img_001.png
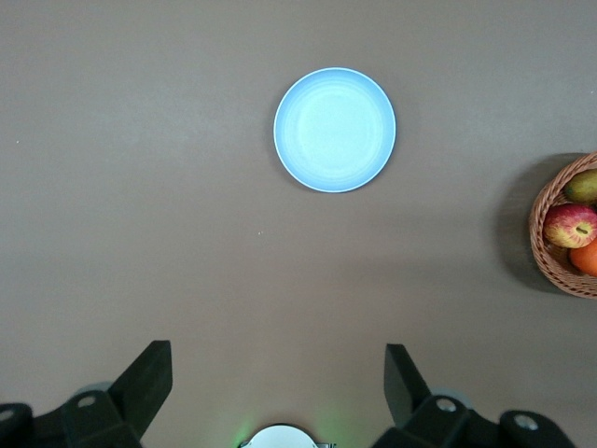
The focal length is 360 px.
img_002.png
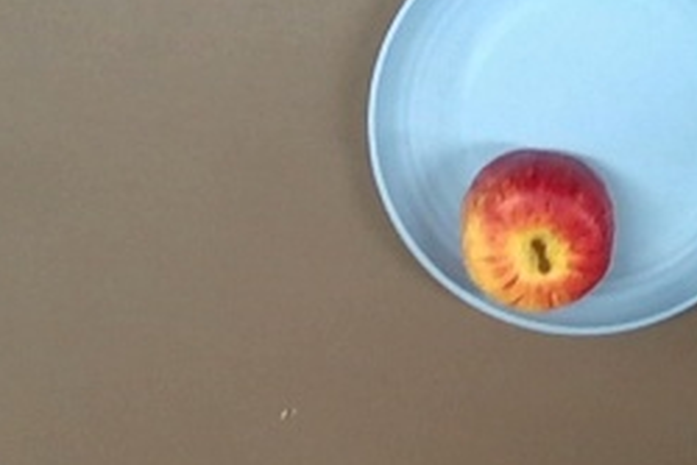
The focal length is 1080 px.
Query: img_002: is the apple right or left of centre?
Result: Right.
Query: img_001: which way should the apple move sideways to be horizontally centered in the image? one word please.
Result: Left.
